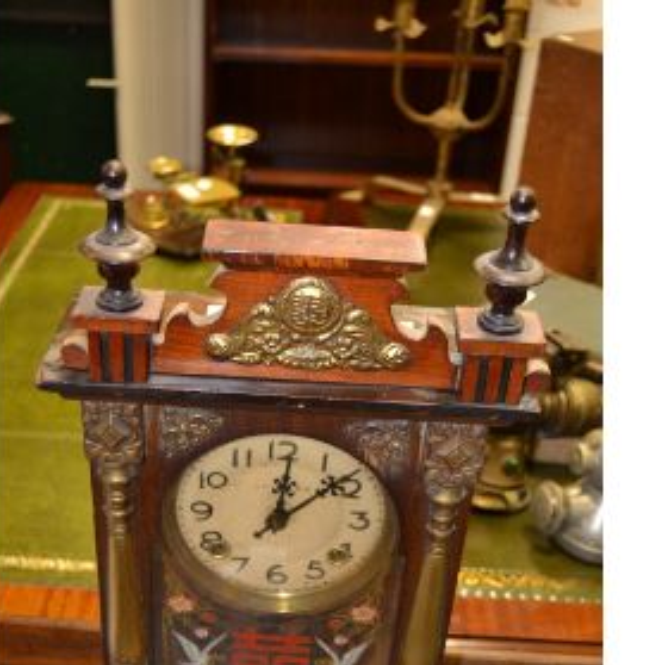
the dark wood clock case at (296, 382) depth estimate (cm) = 111.3
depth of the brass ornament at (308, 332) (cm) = 109.5
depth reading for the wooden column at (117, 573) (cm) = 120.4
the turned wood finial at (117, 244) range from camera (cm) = 107.6
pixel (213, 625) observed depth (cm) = 124.7
